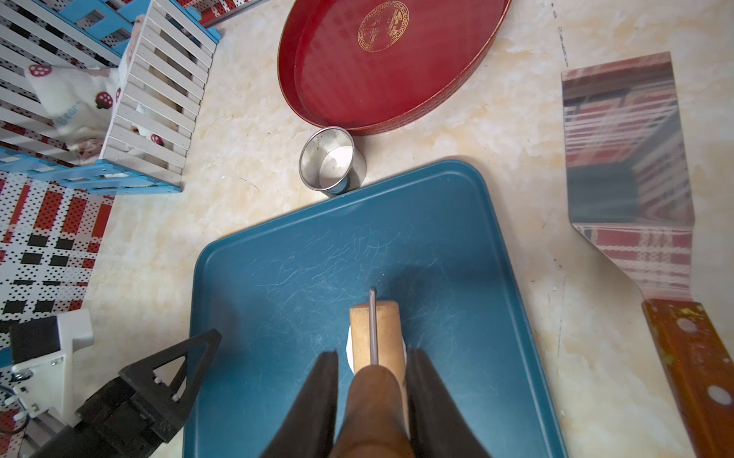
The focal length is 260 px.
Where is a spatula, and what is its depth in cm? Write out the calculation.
Position in the image: (630, 204)
Edges: (605, 64), (671, 389)
Span in the image = sqrt((671 - 605)**2 + (389 - 64)**2) = 332 px
Physical span ~ 23.9 cm
Distance = focal length * physical span / span in the image = 260 * 23.9 / 332 = 18.7 cm
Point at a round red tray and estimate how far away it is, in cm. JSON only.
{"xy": [373, 59], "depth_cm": 33.0}
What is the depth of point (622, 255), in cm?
19.2
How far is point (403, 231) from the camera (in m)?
0.26
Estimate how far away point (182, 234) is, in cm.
40.9
